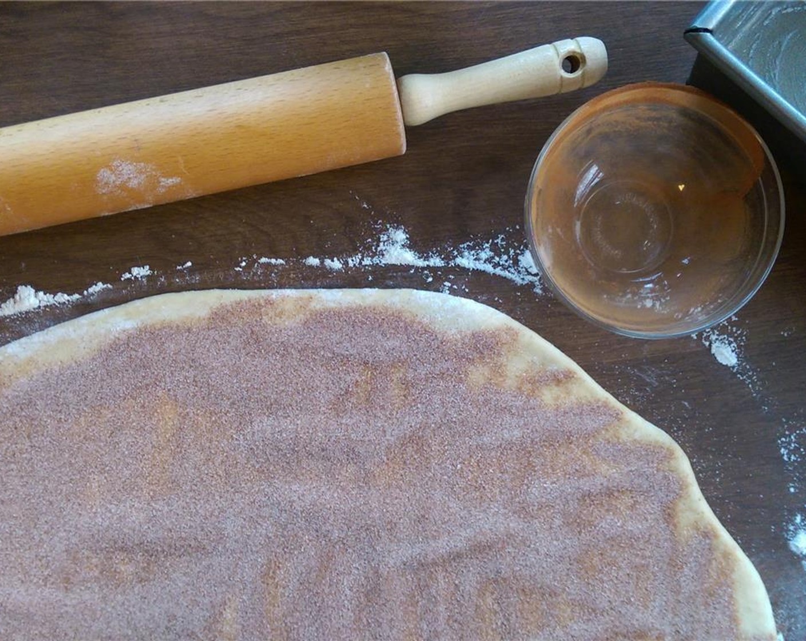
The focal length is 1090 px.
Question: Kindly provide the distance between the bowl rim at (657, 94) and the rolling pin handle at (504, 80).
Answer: 7.6 centimeters

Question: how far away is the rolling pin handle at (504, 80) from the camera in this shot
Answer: 53.0 centimeters

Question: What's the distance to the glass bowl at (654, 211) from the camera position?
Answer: 56.1 centimeters

